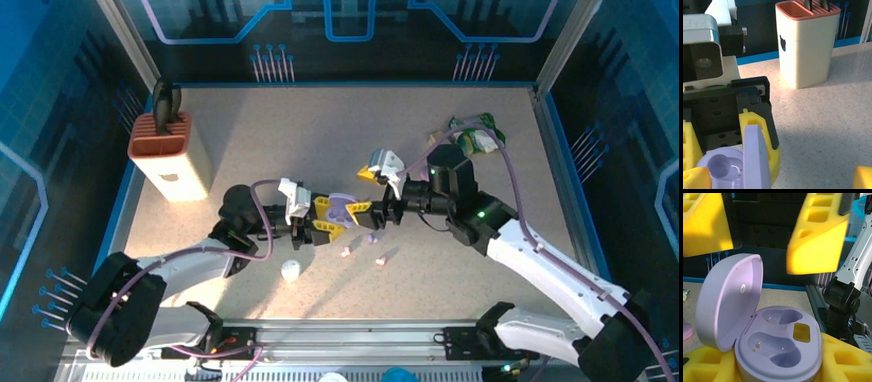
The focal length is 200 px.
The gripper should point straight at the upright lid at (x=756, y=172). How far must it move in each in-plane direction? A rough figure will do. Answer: 11 millimetres to the left, 3 millimetres up.
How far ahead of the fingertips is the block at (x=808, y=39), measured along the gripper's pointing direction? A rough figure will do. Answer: 425 millimetres.
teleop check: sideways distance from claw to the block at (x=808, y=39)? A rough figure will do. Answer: 68 millimetres to the right.
